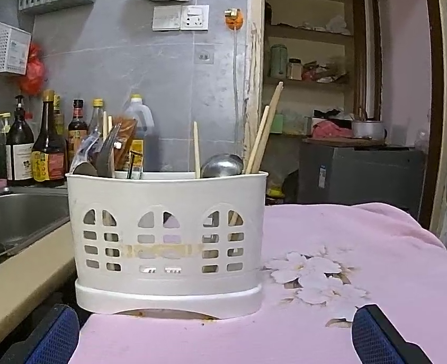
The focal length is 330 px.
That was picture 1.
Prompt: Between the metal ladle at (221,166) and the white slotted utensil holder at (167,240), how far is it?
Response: ~101 millimeters.

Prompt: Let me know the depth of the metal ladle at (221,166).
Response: ~329 millimeters.

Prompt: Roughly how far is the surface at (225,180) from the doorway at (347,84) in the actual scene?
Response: ~2232 millimeters.

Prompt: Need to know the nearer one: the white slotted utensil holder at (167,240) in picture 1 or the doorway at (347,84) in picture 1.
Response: The white slotted utensil holder.

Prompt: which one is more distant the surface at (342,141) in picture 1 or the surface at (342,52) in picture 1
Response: The surface at (342,52) in picture 1.

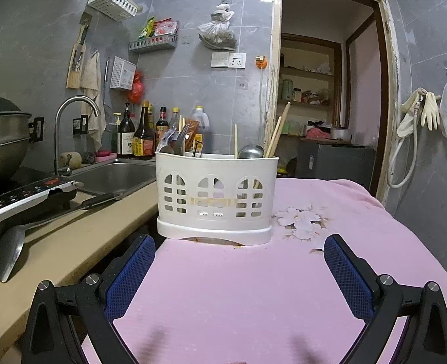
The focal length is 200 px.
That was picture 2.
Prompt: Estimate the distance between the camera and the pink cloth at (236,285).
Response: ~206 millimeters.

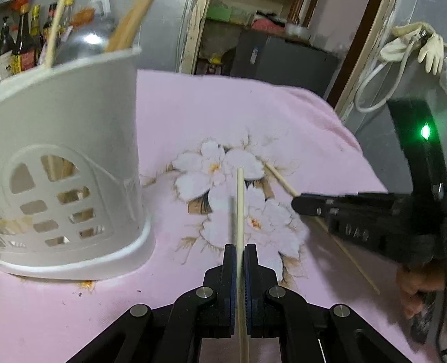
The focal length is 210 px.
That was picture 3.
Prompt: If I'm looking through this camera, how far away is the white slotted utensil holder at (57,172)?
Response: ~65 millimeters.

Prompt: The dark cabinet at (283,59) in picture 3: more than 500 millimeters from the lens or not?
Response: Yes.

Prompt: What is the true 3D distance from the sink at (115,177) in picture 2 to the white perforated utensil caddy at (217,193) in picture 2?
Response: ~690 millimeters.

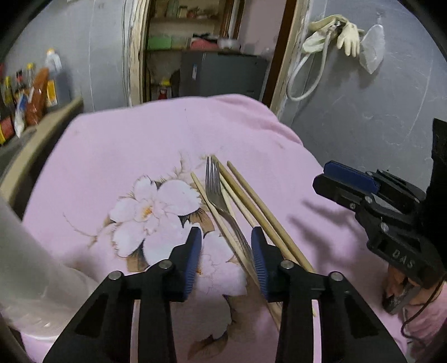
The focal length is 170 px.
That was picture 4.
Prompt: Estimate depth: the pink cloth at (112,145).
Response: ~221 millimeters.

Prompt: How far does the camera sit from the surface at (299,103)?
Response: ~820 millimeters.

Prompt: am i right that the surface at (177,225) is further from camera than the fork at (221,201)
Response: No.

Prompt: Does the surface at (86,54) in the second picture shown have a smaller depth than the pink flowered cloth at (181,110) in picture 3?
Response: No.

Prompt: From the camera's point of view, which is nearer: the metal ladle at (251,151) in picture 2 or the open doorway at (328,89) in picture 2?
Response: The metal ladle.

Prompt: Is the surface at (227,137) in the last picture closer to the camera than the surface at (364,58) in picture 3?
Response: Yes.

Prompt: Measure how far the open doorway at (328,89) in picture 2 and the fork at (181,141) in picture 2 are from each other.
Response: ~2309 millimeters.

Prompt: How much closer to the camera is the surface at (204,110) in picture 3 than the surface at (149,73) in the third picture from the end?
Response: 653 millimeters.

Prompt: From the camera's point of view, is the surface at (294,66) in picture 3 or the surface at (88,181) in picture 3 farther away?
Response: The surface at (294,66) in picture 3.

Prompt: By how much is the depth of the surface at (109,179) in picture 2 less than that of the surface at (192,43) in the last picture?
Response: 434 millimeters.

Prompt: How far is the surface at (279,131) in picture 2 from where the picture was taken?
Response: ~307 millimeters.

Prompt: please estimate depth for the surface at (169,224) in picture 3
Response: ~163 millimeters.

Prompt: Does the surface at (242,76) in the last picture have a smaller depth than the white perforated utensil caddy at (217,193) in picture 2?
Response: No.

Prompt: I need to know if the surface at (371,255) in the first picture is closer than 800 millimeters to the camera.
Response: Yes.

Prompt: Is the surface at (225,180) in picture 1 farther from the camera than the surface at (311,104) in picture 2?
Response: No.

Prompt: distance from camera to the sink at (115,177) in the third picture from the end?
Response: ~786 millimeters.

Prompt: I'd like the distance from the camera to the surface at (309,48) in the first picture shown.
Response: ~2196 millimeters.

